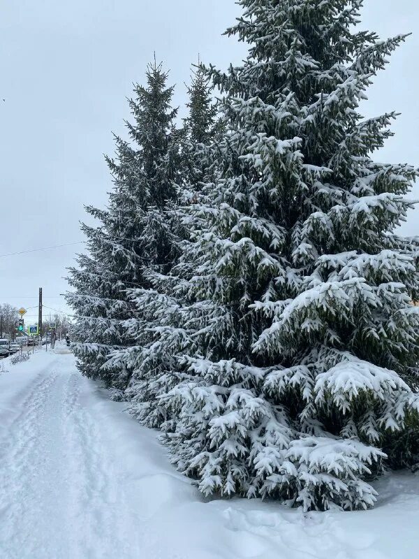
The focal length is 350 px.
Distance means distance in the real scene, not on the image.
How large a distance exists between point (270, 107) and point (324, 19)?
7.16 ft

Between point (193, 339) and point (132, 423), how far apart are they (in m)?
3.68

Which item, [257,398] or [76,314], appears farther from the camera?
[76,314]

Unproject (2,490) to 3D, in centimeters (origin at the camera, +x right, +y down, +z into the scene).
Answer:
(-283, 287, 481)

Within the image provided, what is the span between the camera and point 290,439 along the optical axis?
4520mm

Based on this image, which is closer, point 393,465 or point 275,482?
point 275,482

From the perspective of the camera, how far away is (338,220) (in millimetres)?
4773

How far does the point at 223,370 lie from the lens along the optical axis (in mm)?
4801

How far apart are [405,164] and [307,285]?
2.15m

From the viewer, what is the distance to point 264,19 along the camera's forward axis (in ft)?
19.1

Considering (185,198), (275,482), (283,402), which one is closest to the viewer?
(275,482)

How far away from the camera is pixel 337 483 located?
12.7 ft

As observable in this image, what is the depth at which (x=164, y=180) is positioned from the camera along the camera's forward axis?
37.2ft

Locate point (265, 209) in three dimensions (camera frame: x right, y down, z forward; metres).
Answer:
(0.91, -1.13, 5.73)

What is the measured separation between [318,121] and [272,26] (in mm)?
1814

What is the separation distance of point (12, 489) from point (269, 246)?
16.2 feet

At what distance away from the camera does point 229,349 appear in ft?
18.8

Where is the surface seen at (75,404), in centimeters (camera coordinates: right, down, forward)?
(-401, 376, 1057)

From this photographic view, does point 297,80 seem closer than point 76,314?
Yes

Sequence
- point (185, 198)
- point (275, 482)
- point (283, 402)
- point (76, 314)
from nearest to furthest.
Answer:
point (275, 482)
point (283, 402)
point (185, 198)
point (76, 314)

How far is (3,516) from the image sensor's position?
4.14 m

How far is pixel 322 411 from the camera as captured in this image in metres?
4.86

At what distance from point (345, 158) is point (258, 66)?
2.19 m
